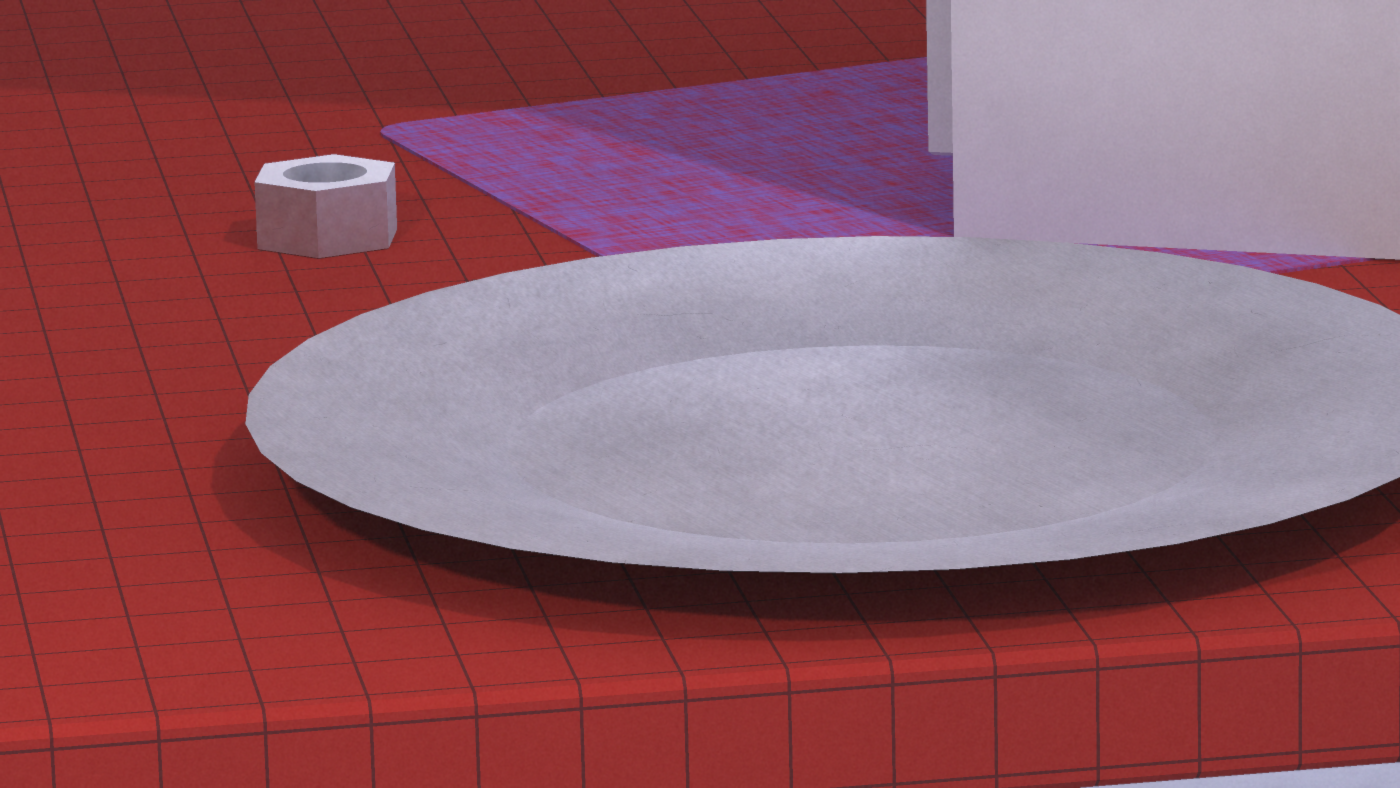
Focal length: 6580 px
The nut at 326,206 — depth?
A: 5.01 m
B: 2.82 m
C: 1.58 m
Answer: C: 1.58 m
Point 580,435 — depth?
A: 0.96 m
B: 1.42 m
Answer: B: 1.42 m
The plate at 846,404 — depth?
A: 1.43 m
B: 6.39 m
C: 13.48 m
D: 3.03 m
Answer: A: 1.43 m
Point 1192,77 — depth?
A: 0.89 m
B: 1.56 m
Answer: B: 1.56 m
